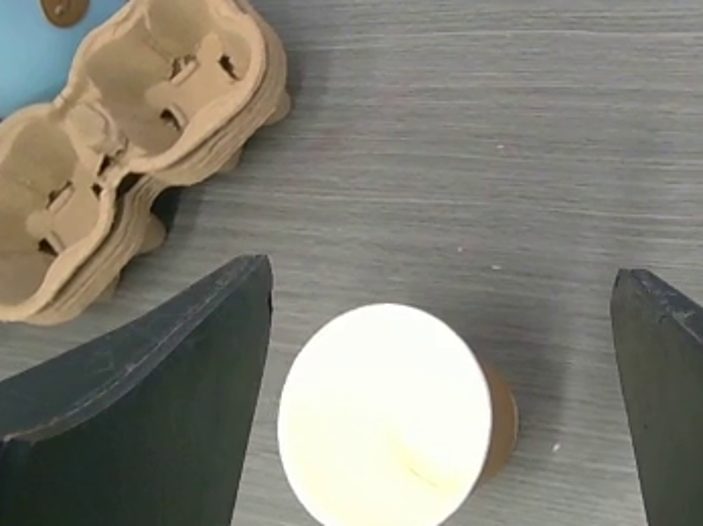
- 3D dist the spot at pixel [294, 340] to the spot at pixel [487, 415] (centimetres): 16.3
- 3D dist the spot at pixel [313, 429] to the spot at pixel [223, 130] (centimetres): 16.8
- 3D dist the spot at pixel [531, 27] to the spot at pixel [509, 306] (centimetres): 15.2
